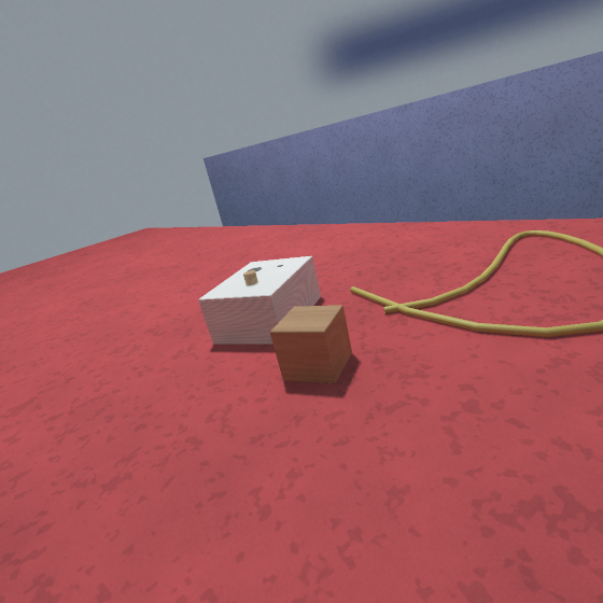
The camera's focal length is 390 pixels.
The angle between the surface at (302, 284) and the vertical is 0°.
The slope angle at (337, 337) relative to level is 90°.
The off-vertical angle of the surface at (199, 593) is 90°.
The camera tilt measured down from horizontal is 21°.
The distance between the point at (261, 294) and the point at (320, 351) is 6.9 centimeters.
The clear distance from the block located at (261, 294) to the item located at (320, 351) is 2.1 centimeters.
